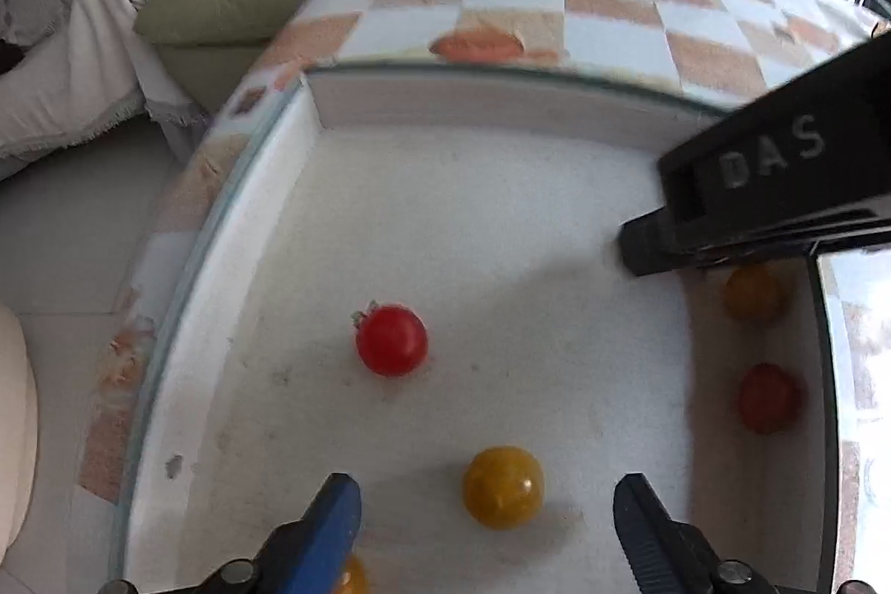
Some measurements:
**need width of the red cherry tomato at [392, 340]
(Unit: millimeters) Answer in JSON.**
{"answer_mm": 22}

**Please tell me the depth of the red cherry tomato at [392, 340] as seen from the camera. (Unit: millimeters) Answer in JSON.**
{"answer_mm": 130}

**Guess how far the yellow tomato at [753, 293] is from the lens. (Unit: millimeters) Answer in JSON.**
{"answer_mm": 140}

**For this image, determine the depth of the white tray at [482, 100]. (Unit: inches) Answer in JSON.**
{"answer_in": 6.7}

